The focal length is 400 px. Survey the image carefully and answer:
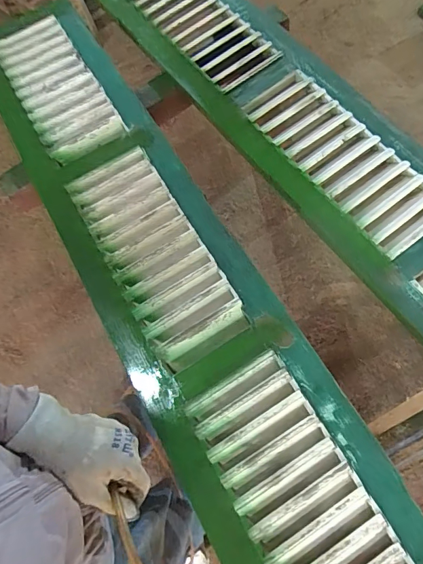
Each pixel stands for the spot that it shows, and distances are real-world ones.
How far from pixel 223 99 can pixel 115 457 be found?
0.781 metres

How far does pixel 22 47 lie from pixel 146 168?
1.751 ft

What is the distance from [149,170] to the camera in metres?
0.860

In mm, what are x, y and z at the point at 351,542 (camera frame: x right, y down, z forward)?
(201, 368, 531)

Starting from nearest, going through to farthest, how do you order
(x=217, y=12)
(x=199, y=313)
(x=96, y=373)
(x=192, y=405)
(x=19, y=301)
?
(x=192, y=405) → (x=199, y=313) → (x=217, y=12) → (x=96, y=373) → (x=19, y=301)

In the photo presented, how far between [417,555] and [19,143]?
1101 millimetres

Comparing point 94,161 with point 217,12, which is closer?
point 94,161

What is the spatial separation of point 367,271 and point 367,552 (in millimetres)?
440

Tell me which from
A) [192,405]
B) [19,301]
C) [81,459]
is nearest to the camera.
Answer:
[81,459]

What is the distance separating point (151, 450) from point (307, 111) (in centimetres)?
109.2

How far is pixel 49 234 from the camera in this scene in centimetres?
183.5

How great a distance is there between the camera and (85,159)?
0.908 meters

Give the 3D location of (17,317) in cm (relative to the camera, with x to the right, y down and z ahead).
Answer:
(-71.8, 14.2, 164.6)

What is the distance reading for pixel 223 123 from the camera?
0.886 m

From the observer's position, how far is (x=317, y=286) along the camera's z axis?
145.2 cm

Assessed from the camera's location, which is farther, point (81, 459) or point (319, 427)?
point (319, 427)

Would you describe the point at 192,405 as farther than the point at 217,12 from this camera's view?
No

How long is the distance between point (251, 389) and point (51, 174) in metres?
0.637

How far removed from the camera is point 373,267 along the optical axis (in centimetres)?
69.2

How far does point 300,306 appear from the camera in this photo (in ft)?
4.689

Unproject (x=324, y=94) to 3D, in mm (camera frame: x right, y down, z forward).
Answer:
(255, -410, 844)

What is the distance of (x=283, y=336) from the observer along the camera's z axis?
0.655 metres

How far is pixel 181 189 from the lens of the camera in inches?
33.20
